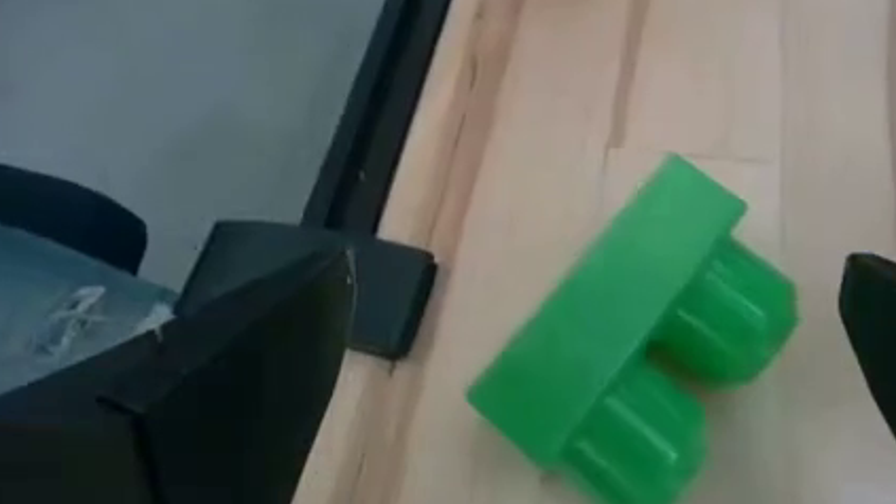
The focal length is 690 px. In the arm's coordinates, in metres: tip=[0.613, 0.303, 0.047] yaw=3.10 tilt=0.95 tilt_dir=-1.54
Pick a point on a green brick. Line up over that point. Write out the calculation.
Green brick: at (636, 337)
Spot straight below the gripper: (605, 313)
Offset right in the image ≈ 0.005 m
Offset up in the image ≈ -0.004 m
Image right, in the arm's axes = (cos(yaw), sin(yaw)) = (cos(3.10), sin(3.10)) = (-0.999, 0.042)
Image up, in the arm's axes = (-sin(yaw), cos(yaw)) = (-0.042, -0.999)
Move = offset right · image right + offset up · image up = 0.005 · (-0.999, 0.042) + (-0.004) · (-0.042, -0.999) = (-0.005, 0.004) m
New position = tip + move = (0.613, 0.303) + (-0.005, 0.004) = (0.608, 0.307) m
Length of the move = √((-0.005)² + 0.004²) = 0.006 m
Lined up before moving (within 0.02 m)? 0.006 < 0.02, so yes
